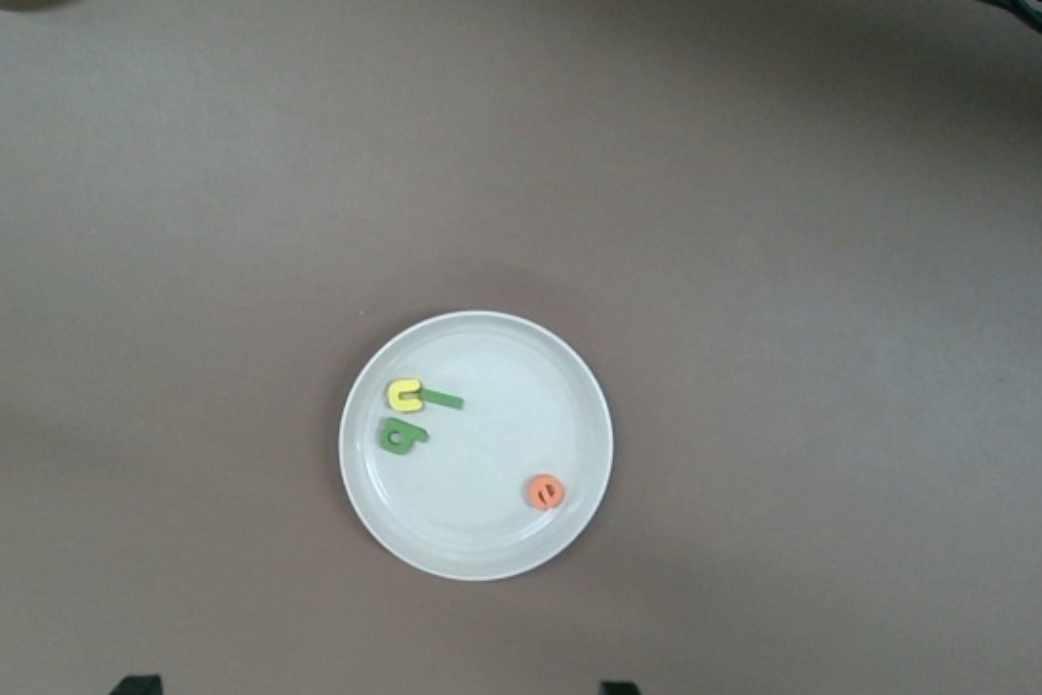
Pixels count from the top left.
The true width of the plate at x=441, y=501 is 197 millimetres.
